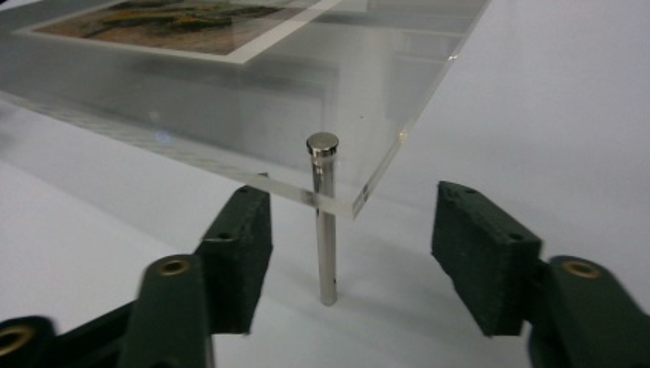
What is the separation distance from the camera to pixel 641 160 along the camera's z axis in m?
0.131

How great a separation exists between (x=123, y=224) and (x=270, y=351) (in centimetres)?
10.3

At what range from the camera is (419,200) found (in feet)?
0.459

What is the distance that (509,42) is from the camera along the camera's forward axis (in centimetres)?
18.8

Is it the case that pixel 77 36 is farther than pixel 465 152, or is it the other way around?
pixel 77 36

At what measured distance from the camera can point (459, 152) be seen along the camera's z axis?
0.493ft

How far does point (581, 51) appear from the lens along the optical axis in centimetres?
17.2

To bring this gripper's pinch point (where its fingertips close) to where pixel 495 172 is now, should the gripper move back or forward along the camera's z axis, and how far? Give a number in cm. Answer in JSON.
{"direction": "forward", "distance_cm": 2.8}

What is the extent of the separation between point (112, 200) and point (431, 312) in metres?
0.167

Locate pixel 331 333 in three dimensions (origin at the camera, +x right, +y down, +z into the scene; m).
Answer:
(0.003, 0.053, 0.117)

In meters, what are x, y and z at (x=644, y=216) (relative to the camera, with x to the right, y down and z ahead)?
(0.114, 0.012, 0.118)

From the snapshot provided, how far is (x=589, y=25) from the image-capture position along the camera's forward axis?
182 millimetres

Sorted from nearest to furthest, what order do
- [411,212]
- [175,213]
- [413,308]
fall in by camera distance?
1. [413,308]
2. [411,212]
3. [175,213]

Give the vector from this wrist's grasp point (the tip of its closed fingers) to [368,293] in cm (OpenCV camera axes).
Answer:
(0.7, 3.4, 1.0)

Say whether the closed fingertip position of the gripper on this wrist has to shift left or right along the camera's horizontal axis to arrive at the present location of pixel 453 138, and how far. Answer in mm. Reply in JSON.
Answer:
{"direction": "right", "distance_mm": 51}

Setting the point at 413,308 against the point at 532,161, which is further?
the point at 532,161

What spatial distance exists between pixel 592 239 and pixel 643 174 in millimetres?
38

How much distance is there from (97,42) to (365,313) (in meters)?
0.182

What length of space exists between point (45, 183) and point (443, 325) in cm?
23.0

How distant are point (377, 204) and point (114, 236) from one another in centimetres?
12.8

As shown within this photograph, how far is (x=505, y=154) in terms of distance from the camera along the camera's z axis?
0.145 metres

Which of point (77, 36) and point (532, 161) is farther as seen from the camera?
point (77, 36)

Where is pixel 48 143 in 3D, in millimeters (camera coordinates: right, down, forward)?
(-185, -27, 222)

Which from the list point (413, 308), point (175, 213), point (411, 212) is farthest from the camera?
point (175, 213)

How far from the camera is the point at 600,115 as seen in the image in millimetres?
147

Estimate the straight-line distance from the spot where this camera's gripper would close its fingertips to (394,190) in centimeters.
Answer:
3.9

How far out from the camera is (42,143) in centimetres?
22.3
